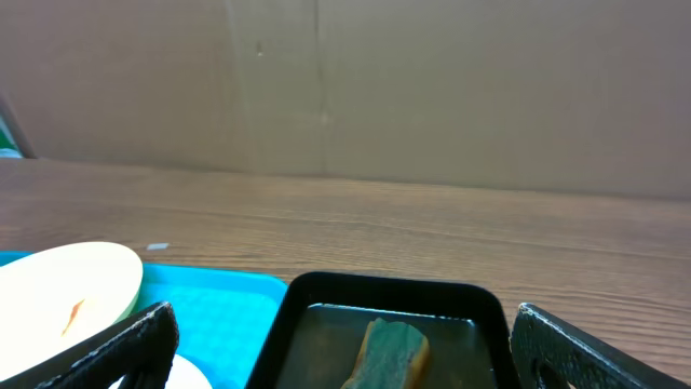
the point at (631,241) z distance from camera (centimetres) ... 44
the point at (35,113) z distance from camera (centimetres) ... 74
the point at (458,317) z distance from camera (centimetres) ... 33
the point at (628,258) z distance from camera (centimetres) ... 41
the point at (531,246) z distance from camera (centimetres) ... 44
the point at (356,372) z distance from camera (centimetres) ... 25
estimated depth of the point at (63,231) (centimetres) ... 49
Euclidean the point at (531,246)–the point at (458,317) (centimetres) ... 18
